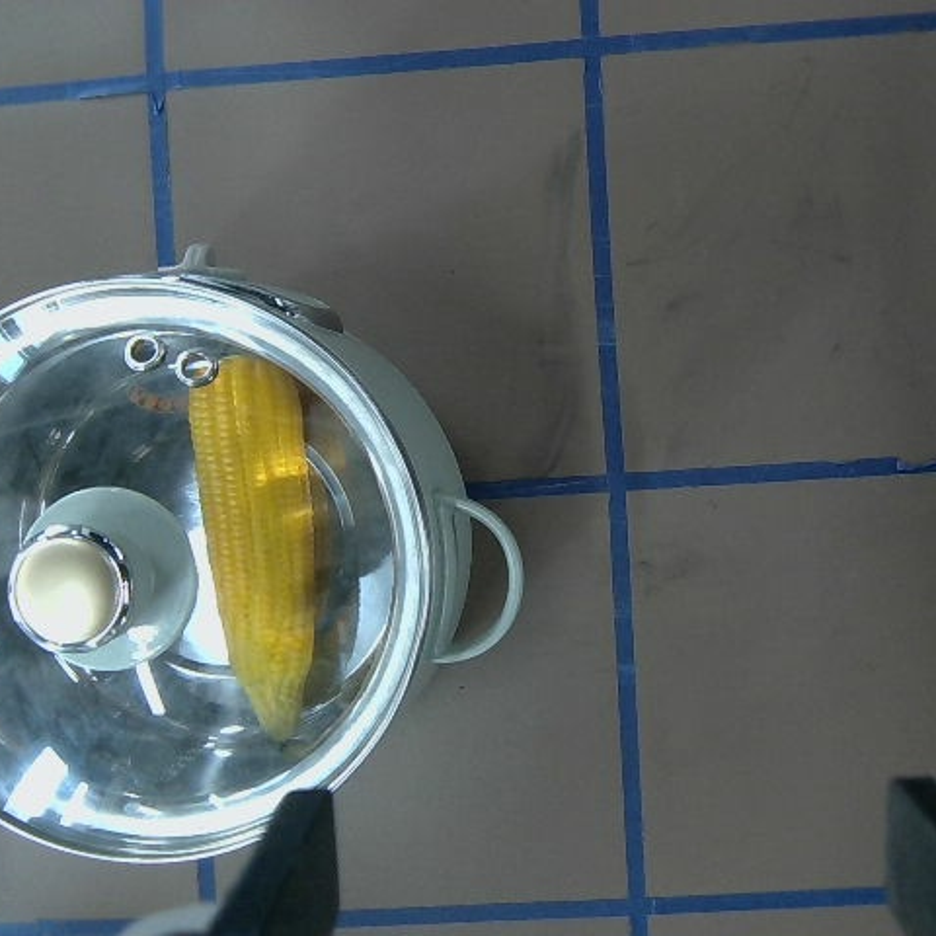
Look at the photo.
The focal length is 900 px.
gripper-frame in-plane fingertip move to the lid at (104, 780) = Left 203 millimeters and down 101 millimeters
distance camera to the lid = 395 millimeters
